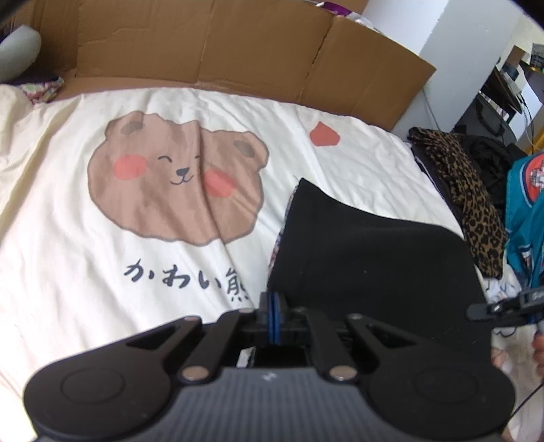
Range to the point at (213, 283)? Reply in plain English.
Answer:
The depth is 18 centimetres.
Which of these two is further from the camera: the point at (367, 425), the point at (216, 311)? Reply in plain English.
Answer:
The point at (216, 311) is further away.
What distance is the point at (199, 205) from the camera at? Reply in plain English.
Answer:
Depth: 22 centimetres.
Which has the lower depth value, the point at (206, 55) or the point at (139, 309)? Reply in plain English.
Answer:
Should be the point at (139, 309).
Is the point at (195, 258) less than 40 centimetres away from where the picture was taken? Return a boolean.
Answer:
True
